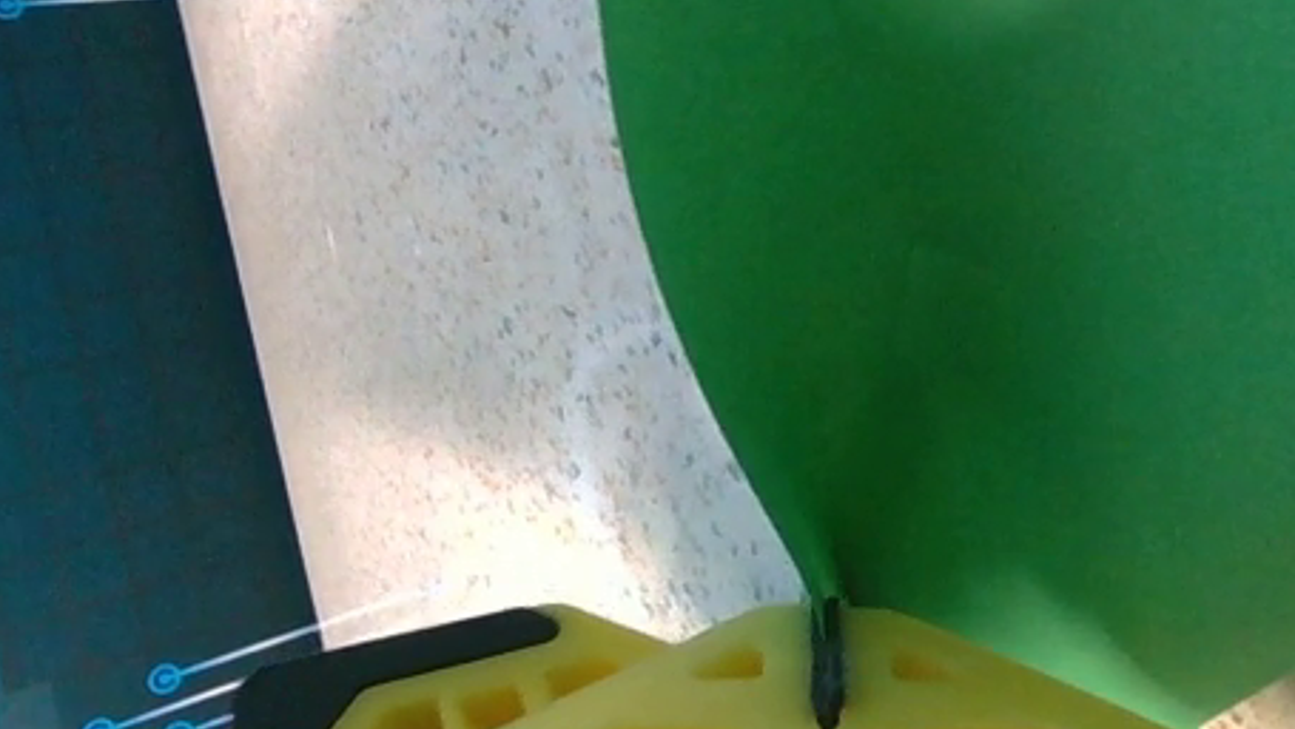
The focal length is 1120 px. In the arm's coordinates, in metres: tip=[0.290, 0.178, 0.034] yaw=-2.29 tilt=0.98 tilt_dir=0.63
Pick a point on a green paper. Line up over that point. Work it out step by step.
Green paper: at (1125, 343)
Where the gripper would land: (956, 612)
Gap right in the image ≈ 0.013 m
Gap up in the image ≈ 0.028 m
Image right, in the arm's axes = (cos(yaw), sin(yaw)) = (cos(-2.29), sin(-2.29)) = (-0.659, -0.752)
Image up, in the arm's axes = (-sin(yaw), cos(yaw)) = (0.752, -0.659)
Move = gap right × image right + gap up × image up = 0.013 × (-0.659, -0.752) + 0.028 × (0.752, -0.659) = (0.012, -0.028) m
New position = tip + move = (0.290, 0.178) + (0.012, -0.028) = (0.302, 0.150) m
Length of the move = √(0.012² + (-0.028)²) = 0.030 m
Lined up already (within 0.02 m)? 0.030 ≥ 0.02, so no
